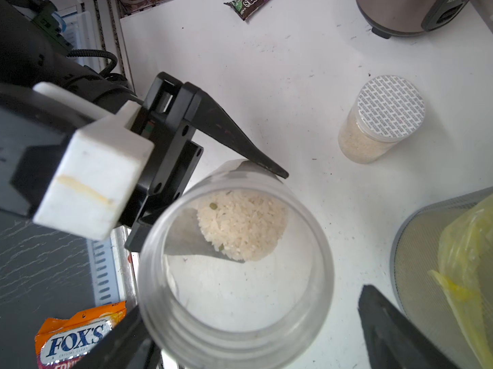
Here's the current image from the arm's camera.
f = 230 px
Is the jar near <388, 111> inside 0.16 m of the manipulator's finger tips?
No.
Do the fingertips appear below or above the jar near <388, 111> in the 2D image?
Below.
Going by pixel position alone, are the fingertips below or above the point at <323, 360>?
Above.
